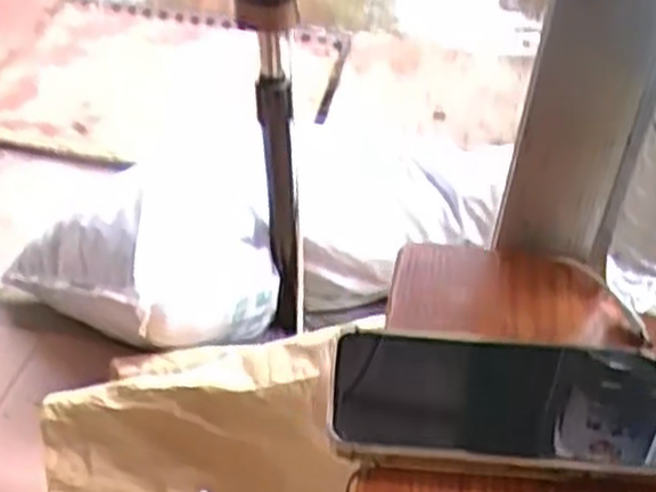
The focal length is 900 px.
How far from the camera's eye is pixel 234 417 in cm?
95.3

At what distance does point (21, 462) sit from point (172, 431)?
0.24m

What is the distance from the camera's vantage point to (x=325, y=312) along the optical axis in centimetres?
134.1

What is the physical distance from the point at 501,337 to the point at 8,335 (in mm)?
988

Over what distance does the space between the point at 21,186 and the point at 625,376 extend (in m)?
1.30

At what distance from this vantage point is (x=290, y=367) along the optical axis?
95.7 centimetres

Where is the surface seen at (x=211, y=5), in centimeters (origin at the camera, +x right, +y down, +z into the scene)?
(-31.1, -64.3, 243.0)

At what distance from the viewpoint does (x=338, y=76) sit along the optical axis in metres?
2.11

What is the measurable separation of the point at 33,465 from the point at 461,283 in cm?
75.1

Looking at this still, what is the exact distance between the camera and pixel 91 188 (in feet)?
5.27

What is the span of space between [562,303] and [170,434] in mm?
586

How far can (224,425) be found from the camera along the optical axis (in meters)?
0.96

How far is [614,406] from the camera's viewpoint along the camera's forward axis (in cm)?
55.6

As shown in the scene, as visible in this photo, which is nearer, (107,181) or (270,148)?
(270,148)

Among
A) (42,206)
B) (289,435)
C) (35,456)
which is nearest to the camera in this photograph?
(289,435)

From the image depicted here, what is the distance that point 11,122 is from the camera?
1.75m

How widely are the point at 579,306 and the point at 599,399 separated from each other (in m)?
0.08

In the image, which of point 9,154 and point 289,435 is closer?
point 289,435

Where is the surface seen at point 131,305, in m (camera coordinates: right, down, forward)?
(-0.228, 0.070, 1.058)

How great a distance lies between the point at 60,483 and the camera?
97.5 centimetres

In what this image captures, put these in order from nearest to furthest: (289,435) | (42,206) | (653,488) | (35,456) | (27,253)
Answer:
(653,488)
(289,435)
(35,456)
(27,253)
(42,206)

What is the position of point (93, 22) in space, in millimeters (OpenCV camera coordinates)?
(-591, -566, 2308)

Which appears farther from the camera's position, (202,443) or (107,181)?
(107,181)
